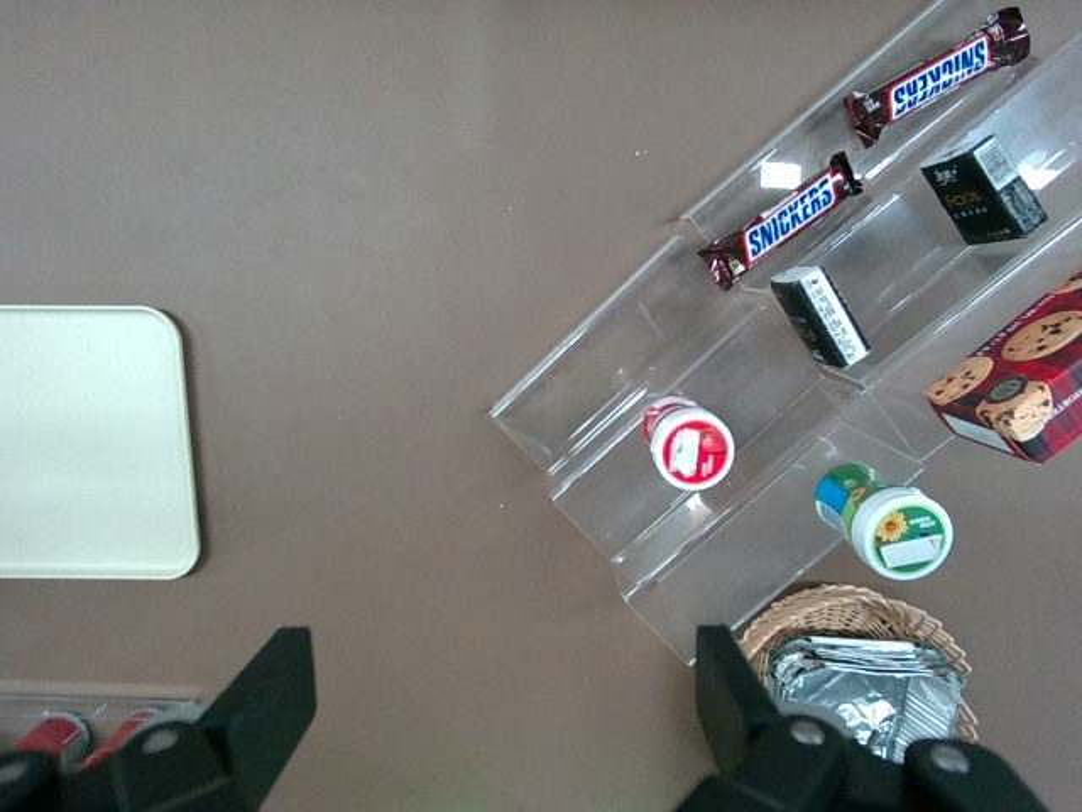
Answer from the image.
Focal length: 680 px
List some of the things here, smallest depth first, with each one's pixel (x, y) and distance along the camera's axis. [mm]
1. white green jar: [901, 533]; 370 mm
2. small black box: [814, 305]; 429 mm
3. brown candy bar: [731, 256]; 512 mm
4. clear plastic bin: [682, 562]; 528 mm
5. wicker basket: [851, 611]; 606 mm

